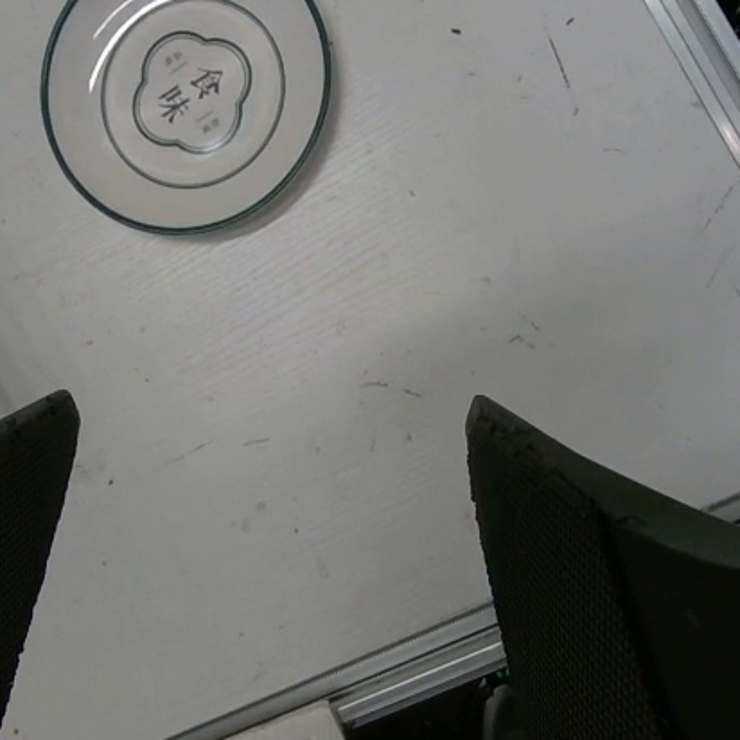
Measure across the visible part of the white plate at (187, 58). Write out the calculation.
Real span ≈ 18.4 cm
Edges: (42, 82), (329, 82)
Apparent span = 329 − 42 = 287 px
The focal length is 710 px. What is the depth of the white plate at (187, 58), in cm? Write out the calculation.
Depth = focal length × real span ÷ apparent span = 710 × 18.4 ÷ 287 = 45.5 cm
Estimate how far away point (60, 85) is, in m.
0.444
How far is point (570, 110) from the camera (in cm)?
39.3
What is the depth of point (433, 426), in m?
0.411
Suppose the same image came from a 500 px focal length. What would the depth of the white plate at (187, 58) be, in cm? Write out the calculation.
Depth = focal length × real span ÷ apparent span = 500 × 18.4 ÷ 287 = 32.1 cm
